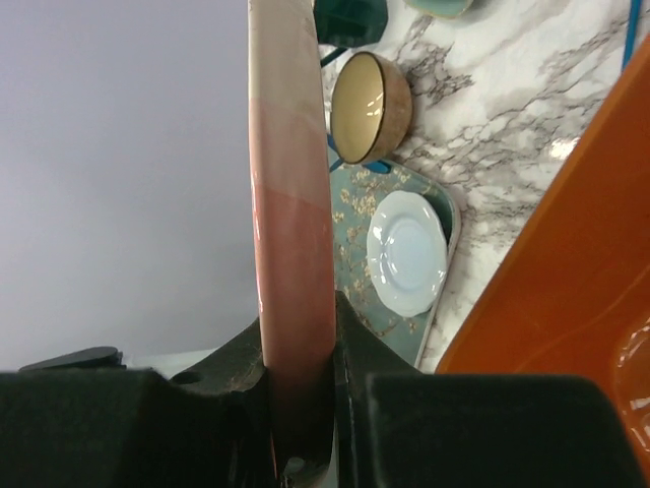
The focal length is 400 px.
What is the distance between the camera and pixel (598, 443)? -> 0.030 m
how far away is pixel (302, 109) from the camera in this shot -> 0.081 m
Is it pixel (567, 228) or pixel (245, 195) that's farther from the camera? -> Pixel (245, 195)
I'm checking: pixel (197, 301) further than 1.3 m from the camera? -> No
What's the length of the vector from pixel (567, 228) to pixel (598, 443)? -> 0.160 m
Is pixel (89, 268) out past 0.4 m from the camera? -> Yes
